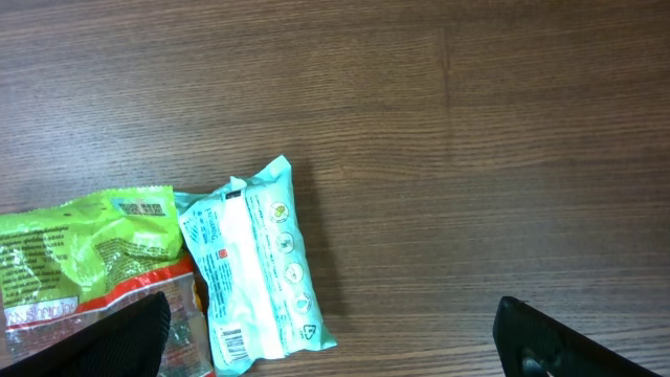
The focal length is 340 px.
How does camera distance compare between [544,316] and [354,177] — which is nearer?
[544,316]

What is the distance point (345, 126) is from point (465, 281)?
0.439 feet

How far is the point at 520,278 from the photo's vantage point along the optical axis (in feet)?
0.76

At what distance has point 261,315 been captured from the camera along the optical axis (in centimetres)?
20.5

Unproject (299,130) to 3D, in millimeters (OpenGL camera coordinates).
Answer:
(-22, 40, -235)

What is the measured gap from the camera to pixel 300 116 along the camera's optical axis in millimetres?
235

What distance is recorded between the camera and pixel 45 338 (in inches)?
8.51

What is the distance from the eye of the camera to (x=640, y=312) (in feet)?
0.75

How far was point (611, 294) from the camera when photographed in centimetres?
22.8

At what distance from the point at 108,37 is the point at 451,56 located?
0.24 meters

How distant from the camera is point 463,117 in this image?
0.761 feet

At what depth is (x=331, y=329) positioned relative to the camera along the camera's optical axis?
0.23 metres

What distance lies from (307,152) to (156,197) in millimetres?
100

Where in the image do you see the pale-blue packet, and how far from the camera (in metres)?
[257, 273], 0.206 metres

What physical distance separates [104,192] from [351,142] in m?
0.17

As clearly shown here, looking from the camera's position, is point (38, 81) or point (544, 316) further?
point (38, 81)

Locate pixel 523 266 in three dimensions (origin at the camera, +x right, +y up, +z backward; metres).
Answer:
(0.131, -0.054, -0.230)

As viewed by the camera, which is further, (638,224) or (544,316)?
(638,224)
